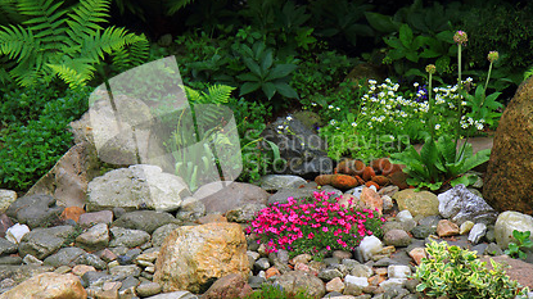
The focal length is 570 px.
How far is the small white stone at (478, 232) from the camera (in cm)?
387.1
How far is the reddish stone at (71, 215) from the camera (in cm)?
440.2
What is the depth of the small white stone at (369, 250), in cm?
380.5
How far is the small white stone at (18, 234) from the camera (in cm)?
416.0
